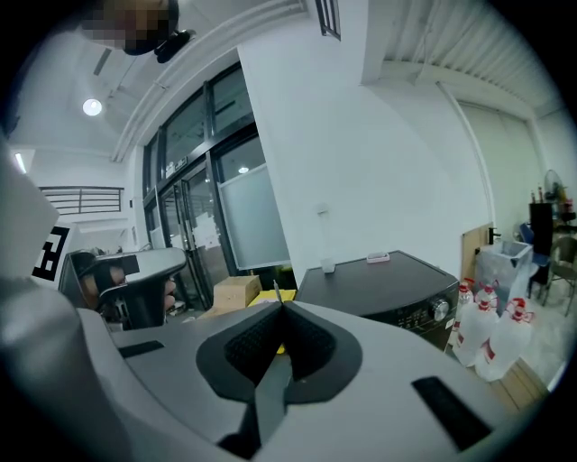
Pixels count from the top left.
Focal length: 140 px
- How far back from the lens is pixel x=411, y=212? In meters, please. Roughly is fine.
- About 0.88 meters from the camera.
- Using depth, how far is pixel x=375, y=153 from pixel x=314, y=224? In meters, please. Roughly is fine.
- Straight line: 0.80 meters.
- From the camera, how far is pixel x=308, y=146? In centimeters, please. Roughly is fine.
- Its depth is about 107 centimeters.
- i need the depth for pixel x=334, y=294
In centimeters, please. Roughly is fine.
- Roughly 48 centimeters.
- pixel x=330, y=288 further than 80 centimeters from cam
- no
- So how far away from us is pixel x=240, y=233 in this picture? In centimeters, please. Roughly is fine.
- Looks like 175 centimeters.
